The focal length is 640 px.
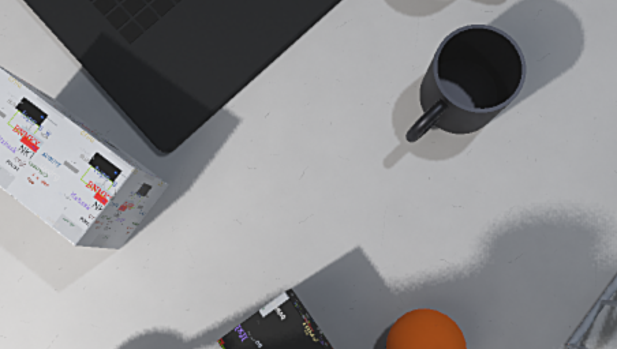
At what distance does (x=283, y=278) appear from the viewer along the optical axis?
556 mm

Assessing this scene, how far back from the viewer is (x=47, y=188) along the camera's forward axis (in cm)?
47.3

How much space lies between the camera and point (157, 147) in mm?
565

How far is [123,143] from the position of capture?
0.58m

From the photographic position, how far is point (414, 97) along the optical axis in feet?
1.89

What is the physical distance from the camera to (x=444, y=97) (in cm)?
49.4

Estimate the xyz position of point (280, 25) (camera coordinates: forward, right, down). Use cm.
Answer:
(57.6, -2.6, -13.7)

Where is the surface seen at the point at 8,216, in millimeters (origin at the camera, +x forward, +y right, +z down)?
(573, -268, 37)

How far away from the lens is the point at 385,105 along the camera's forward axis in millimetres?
574

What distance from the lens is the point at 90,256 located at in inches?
22.24

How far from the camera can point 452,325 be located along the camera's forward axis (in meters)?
0.50
